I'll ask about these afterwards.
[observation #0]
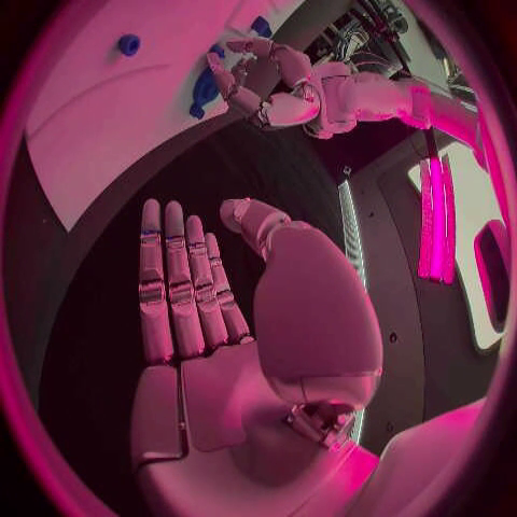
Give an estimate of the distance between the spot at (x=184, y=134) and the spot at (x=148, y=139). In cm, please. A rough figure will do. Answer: My estimate is 11 centimeters.
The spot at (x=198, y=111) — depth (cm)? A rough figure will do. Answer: About 18 centimeters.
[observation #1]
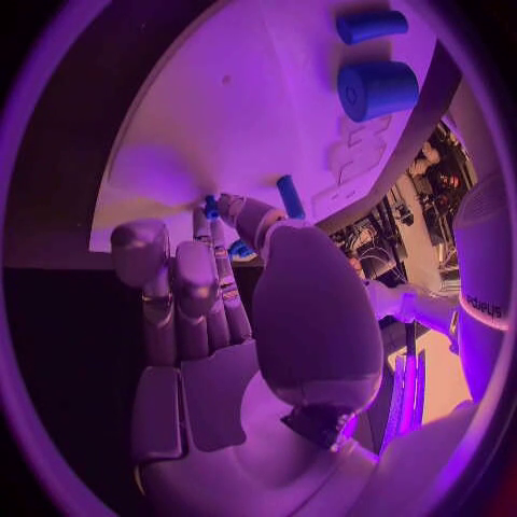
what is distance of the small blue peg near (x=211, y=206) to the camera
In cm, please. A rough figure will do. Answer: The depth is 12 centimeters.
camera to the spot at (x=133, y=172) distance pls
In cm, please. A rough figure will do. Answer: I'd say 7 centimeters.
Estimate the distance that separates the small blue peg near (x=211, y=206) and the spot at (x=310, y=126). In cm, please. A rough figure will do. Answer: It's about 10 centimeters.
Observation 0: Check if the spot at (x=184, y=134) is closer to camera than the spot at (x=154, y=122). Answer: no
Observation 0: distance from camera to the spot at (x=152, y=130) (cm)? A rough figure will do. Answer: 14 centimeters or so.
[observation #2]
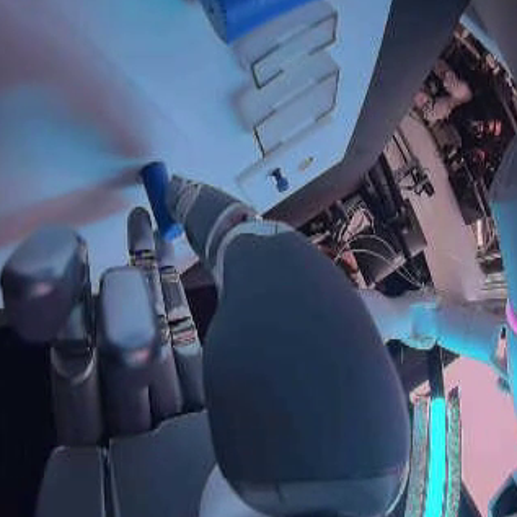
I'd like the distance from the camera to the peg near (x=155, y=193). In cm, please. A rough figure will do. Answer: Maybe 11 centimeters.
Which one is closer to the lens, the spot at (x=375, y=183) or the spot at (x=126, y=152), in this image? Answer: The spot at (x=126, y=152) is nearer the lens.
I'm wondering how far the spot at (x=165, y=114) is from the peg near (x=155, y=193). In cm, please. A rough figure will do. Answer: Roughly 4 centimeters in a straight line.
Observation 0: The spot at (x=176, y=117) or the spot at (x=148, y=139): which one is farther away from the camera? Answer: It's the spot at (x=176, y=117).
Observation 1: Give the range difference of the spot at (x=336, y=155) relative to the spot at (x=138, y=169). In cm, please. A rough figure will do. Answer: 6 centimeters behind.
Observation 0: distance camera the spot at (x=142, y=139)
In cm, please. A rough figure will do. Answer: Maybe 13 centimeters.
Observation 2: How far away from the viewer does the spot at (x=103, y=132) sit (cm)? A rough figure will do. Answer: 9 centimeters or so.
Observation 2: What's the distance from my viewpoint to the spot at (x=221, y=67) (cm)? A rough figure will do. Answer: The spot at (x=221, y=67) sits about 10 centimeters away.
